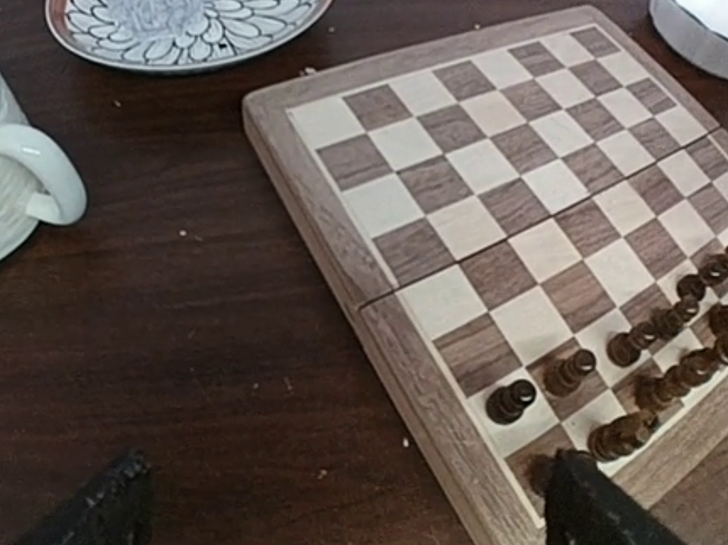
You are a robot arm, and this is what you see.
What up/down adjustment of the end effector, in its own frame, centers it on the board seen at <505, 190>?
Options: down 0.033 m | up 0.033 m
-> down 0.033 m
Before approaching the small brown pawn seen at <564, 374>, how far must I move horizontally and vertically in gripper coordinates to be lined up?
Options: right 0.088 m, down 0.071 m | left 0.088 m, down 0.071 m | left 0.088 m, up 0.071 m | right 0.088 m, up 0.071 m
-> right 0.088 m, down 0.071 m
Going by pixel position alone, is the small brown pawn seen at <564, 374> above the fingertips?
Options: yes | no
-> yes
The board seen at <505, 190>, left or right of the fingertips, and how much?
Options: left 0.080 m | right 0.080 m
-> right 0.080 m
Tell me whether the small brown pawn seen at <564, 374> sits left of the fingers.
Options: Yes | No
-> No
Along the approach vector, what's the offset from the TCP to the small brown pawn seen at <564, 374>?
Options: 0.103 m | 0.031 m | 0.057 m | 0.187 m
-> 0.103 m
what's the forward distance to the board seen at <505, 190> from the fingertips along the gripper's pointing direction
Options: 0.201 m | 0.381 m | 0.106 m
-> 0.201 m
